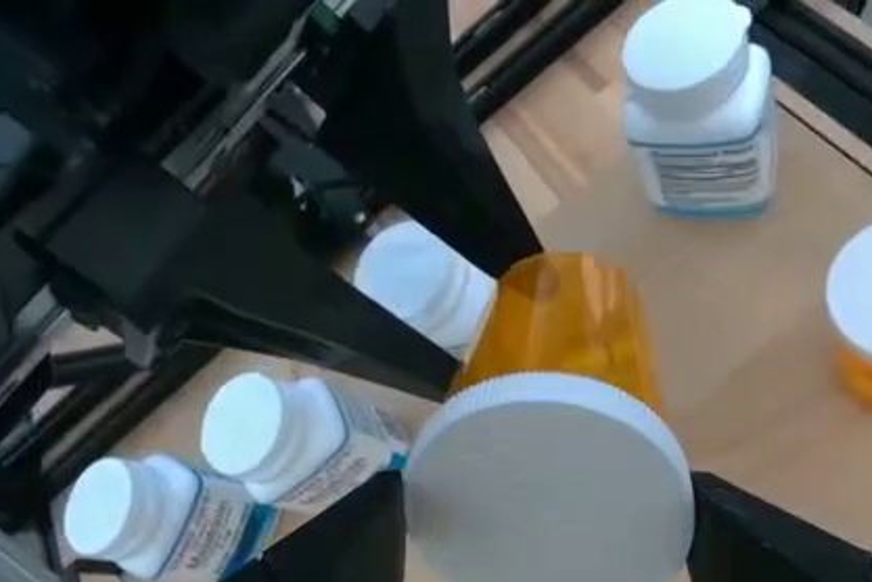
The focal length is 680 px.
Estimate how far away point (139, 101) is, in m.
0.118
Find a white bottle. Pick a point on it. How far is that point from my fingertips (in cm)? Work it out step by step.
Where the fingertips would meet: at (551, 496), depth ≈ 10.9 cm
White bottle: at (699, 114), depth ≈ 23.5 cm
Forward = object depth - fingertip depth = 23.5 - 10.9 = 12.6 cm
Right of the fingertips ≈ 6.4 cm
Down from the fingertips ≈ -11.1 cm
Straight-line distance = sqrt(forward^2 + right^2 + down^2) = sqrt(12.6^2 + 6.4^2 + (-11.1)^2) = 18.0 cm
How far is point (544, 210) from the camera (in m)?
0.498
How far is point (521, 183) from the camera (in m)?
0.515
